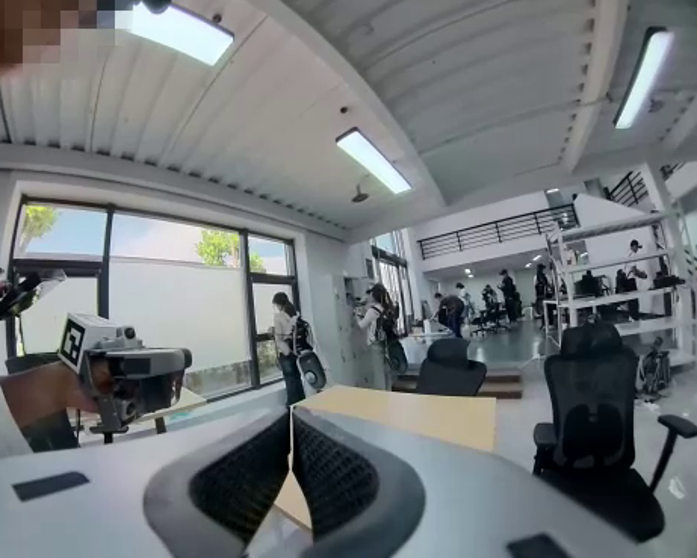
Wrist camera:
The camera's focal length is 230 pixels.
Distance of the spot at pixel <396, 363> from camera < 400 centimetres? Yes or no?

yes

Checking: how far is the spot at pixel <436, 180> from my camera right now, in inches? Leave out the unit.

121.7

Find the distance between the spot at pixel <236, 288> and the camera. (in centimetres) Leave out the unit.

268.2

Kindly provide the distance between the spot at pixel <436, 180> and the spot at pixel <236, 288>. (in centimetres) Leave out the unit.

305.0

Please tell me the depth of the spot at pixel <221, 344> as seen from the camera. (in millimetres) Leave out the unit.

2374

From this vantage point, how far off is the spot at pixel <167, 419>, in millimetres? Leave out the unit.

1485

